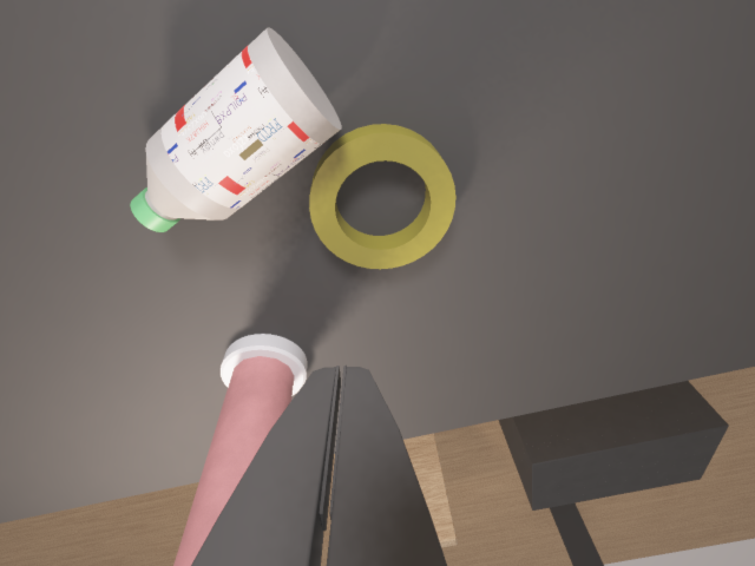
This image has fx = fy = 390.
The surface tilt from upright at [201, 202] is 71°.
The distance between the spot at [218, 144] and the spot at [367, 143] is 10 centimetres.
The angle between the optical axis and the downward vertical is 36°.
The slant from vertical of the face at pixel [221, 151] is 84°.
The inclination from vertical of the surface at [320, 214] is 90°.
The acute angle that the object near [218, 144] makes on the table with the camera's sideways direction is 35°.
